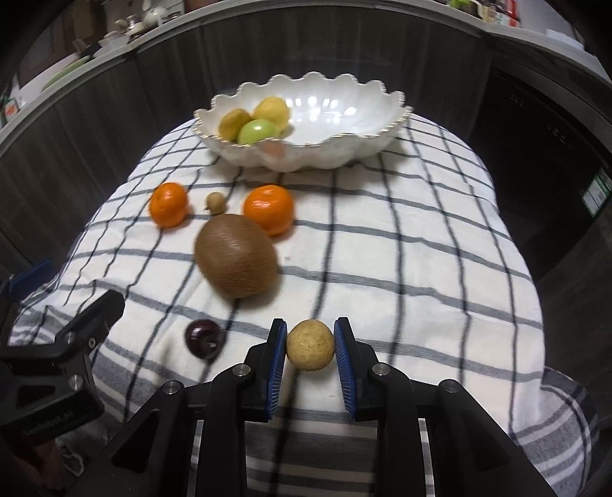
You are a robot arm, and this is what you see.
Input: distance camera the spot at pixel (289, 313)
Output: Approx. 16.6 centimetres
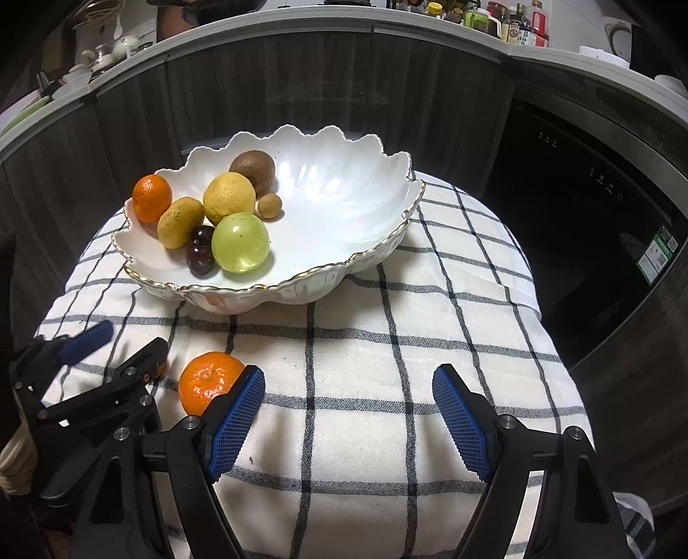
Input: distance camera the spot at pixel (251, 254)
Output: Approx. 19.1 centimetres
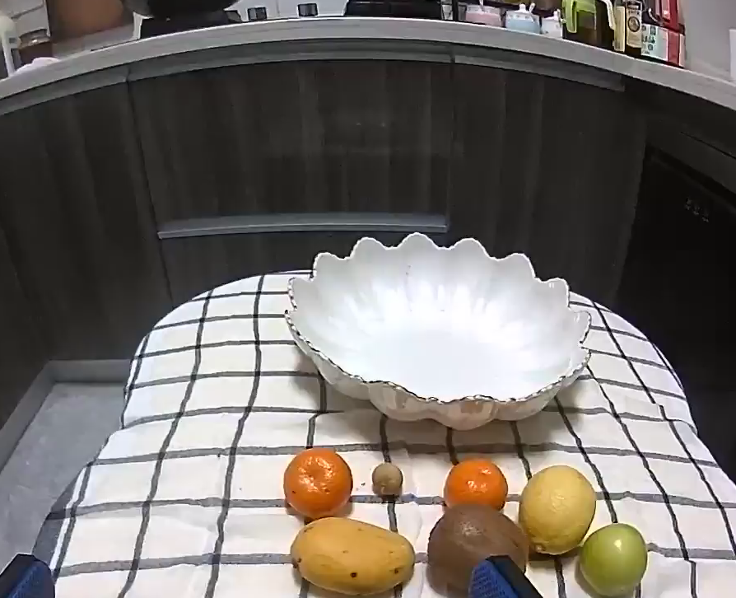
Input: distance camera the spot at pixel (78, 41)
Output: Approx. 121.0 centimetres
